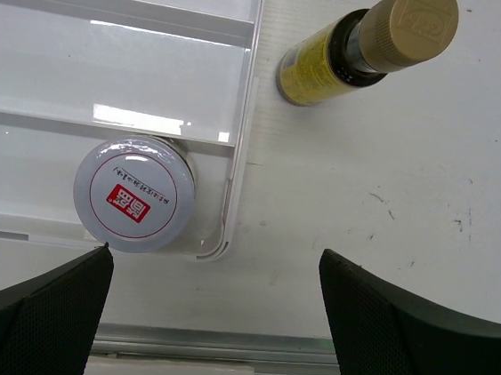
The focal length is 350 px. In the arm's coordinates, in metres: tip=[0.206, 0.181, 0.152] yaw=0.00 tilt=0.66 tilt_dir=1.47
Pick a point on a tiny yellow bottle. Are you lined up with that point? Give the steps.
Tiny yellow bottle: at (388, 37)
Where the gripper would land if lowered straight down: (208, 201)
Error right in the image ≈ 0.065 m
Error up in the image ≈ 0.087 m
Image right, in the arm's axes = (cos(yaw), sin(yaw)) = (cos(0.00), sin(0.00)) = (1.000, 0.000)
Image up, in the arm's axes = (-sin(yaw), cos(yaw)) = (0.000, 1.000)
Move = error right × image right + error up × image up = 0.065 × (1.000, 0.000) + 0.087 × (0.000, 1.000) = (0.065, 0.087) m
Target = tip + move = (0.206, 0.181) + (0.065, 0.087) = (0.271, 0.268) m
Distance to move = √(0.065² + 0.087²) = 0.109 m
Lined up (within 0.02 m)? 0.109 ≥ 0.02, so no
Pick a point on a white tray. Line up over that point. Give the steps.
White tray: at (50, 79)
Where the gripper would land if lowered straight down: (208, 201)
Error right in the image ≈ -0.113 m
Error up in the image ≈ 0.090 m
Image right, in the arm's axes = (cos(yaw), sin(yaw)) = (cos(0.00), sin(0.00)) = (1.000, 0.000)
Image up, in the arm's axes = (-sin(yaw), cos(yaw)) = (0.000, 1.000)
Move = error right × image right + error up × image up = -0.113 × (1.000, 0.000) + 0.090 × (0.000, 1.000) = (-0.113, 0.090) m
Target = tip + move = (0.206, 0.181) + (-0.113, 0.090) = (0.093, 0.271) m
Distance to move = √((-0.113)² + 0.090²) = 0.144 m
Lined up before moving (within 0.02 m)? 0.144 ≥ 0.02, so no
